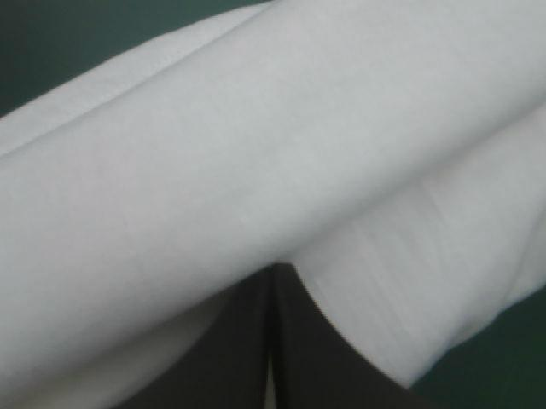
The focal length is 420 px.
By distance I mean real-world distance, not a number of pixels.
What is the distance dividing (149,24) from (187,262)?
0.290 feet

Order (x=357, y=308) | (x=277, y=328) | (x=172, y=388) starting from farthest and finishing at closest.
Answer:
1. (x=357, y=308)
2. (x=277, y=328)
3. (x=172, y=388)

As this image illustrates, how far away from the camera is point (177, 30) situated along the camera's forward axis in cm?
13.7

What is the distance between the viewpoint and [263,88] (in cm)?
10.6

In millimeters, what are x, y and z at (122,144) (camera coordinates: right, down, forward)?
(-36, -10, 103)

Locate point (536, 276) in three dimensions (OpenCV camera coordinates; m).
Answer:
(0.092, 0.032, 0.147)

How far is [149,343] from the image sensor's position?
11.9cm

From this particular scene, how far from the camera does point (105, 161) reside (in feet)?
0.34

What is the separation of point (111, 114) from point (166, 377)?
0.07m

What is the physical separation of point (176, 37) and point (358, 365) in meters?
0.11

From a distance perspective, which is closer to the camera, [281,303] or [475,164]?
[281,303]

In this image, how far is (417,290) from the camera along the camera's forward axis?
0.13 meters

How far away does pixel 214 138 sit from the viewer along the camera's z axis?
10.3 centimetres

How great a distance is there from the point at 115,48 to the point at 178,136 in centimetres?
6.0

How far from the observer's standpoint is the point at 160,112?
0.343ft

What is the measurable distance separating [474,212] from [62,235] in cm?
11.8

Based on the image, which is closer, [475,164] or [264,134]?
[264,134]

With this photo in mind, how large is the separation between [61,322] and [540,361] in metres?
0.16

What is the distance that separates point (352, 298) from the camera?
0.413ft

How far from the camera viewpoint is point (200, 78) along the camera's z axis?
10.7 centimetres

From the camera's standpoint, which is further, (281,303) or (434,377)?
(434,377)

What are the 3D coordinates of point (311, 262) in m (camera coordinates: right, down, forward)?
(0.013, 0.024, 0.126)

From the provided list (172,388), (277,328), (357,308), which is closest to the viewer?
(172,388)
